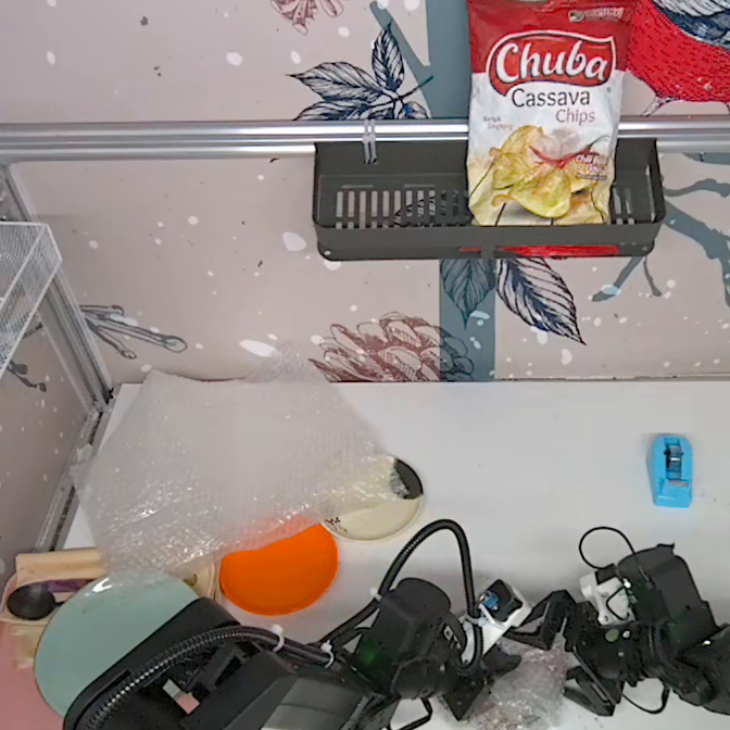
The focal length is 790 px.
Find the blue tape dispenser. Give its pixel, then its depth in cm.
(674, 464), 108.4 cm
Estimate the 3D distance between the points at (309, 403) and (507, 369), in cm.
31.6
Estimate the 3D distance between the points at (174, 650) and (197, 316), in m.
0.780
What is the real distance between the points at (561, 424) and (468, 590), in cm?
45.1
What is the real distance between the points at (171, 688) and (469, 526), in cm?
33.1
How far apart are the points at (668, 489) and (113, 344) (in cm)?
85.0
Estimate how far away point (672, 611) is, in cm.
73.8
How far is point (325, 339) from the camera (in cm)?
121.6
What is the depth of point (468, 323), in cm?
120.5
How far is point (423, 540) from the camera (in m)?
0.740
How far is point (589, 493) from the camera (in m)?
1.093
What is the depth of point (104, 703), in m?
0.498
